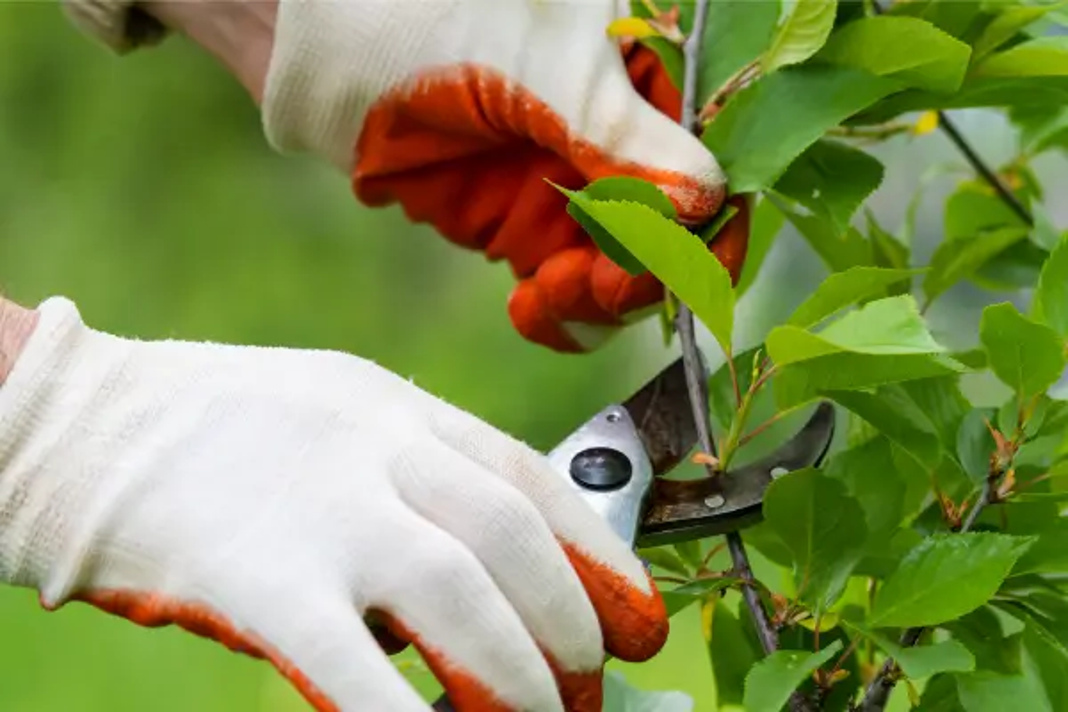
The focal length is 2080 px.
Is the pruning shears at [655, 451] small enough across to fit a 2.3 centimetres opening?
no
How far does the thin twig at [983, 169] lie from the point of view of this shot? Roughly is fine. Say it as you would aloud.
seventy-five centimetres
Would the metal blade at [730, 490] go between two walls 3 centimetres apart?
yes
